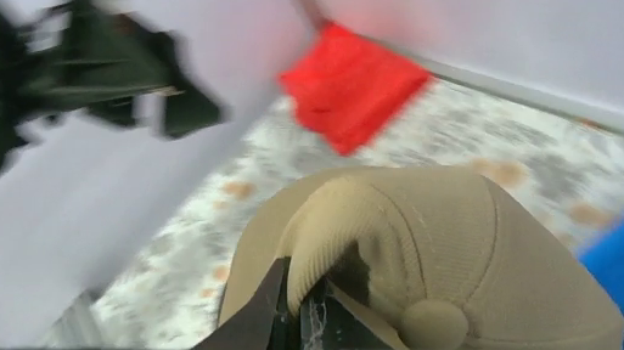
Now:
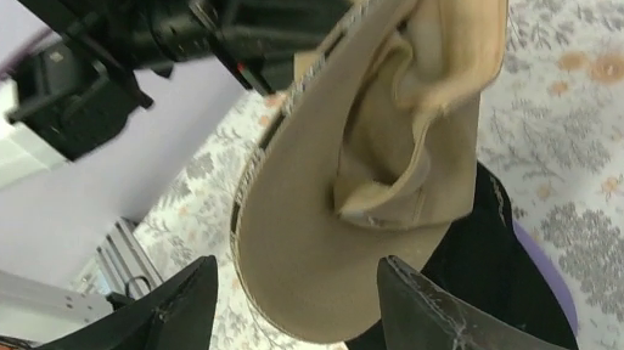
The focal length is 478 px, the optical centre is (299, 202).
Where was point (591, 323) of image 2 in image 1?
out of view
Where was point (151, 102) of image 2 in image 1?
moved
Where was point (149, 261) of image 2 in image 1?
[105, 334]
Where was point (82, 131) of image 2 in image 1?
moved
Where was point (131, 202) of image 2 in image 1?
[96, 275]
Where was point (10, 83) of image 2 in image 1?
moved
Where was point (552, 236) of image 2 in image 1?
hidden
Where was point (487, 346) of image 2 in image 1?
on the gripper
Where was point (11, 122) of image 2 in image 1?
moved
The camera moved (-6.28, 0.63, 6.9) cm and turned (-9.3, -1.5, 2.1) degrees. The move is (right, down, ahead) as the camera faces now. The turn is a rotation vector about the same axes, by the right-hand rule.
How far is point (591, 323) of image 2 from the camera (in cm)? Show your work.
In image 1: out of view, so can't triangulate
Estimated depth ≈ 44.9 cm
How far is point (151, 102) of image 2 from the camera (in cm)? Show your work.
In image 1: it moved, so can't triangulate
Estimated depth ≈ 36.3 cm
